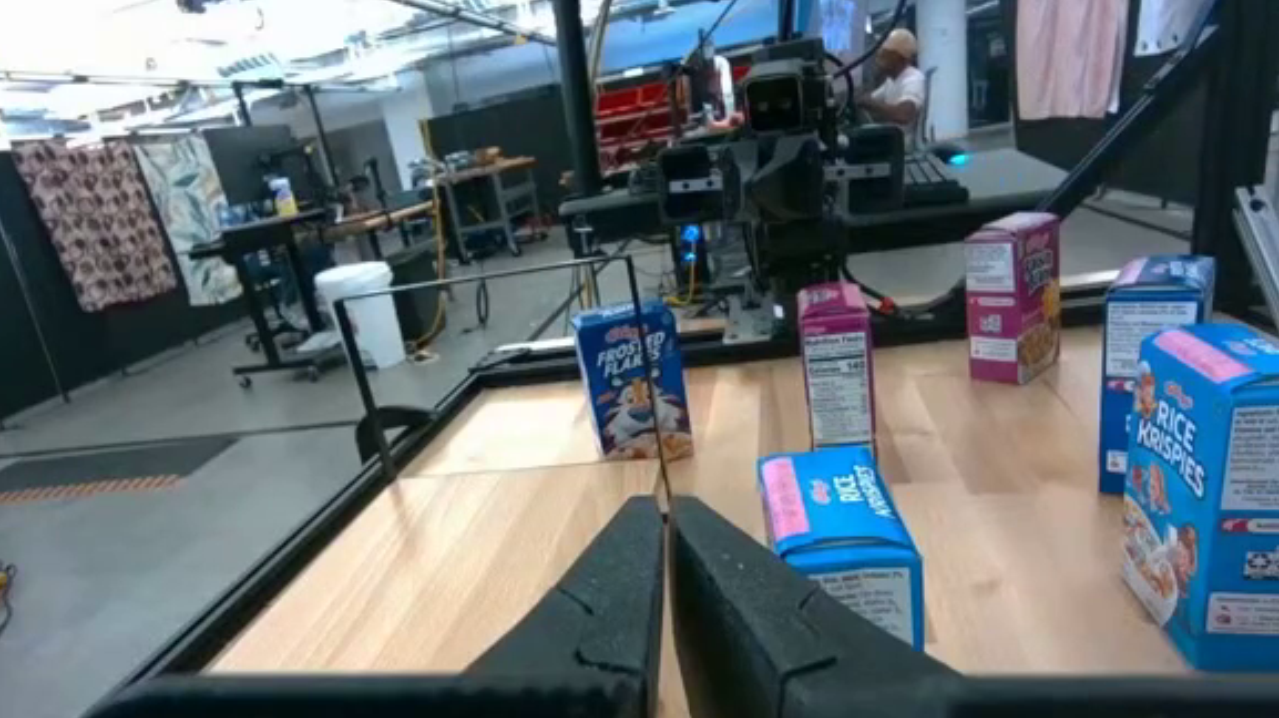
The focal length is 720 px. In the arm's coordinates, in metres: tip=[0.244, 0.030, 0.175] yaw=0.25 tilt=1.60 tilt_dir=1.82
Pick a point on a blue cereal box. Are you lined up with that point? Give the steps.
Blue cereal box: pixel (1160, 293)
Going straight down, the gripper lands: below the picture
Offset right in the picture ~ 0.269 m
Offset up in the picture ~ 0.266 m
Picture right, in the arm's axes = (cos(yaw), sin(yaw)) = (cos(0.25), sin(0.25)) = (0.969, 0.247)
Picture up, in the arm's axes = (-sin(yaw), cos(yaw)) = (-0.247, 0.969)
Move = offset right * picture right + offset up * picture up = 0.269 * (0.969, 0.247) + 0.266 * (-0.247, 0.969) = (0.195, 0.324) m
Target = tip + move = (0.244, 0.030) + (0.195, 0.324) = (0.439, 0.354) m
Length of the move = sqrt(0.195**2 + 0.324**2) = 0.378 m
Lined up (within 0.02 m)? 0.378 >= 0.02, so no
